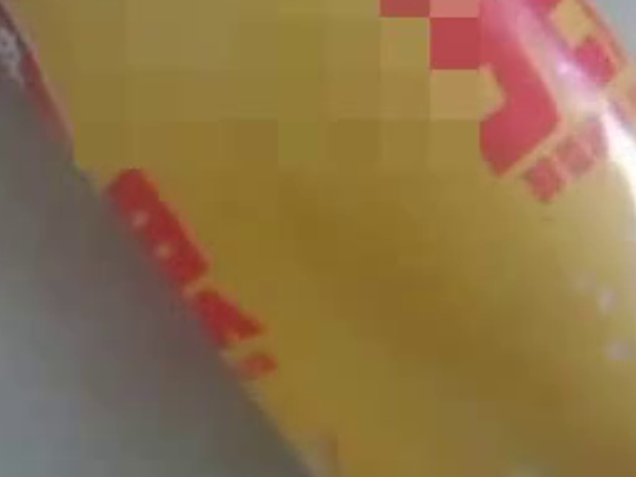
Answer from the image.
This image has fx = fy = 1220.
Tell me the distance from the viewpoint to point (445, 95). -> Around 13.4 cm
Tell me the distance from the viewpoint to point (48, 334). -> Around 17.1 cm
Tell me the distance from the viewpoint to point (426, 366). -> Around 13.6 cm
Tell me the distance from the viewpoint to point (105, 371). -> Around 17.4 cm
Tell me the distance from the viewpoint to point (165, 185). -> Around 14.1 cm
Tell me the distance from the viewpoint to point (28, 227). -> Around 17.5 cm
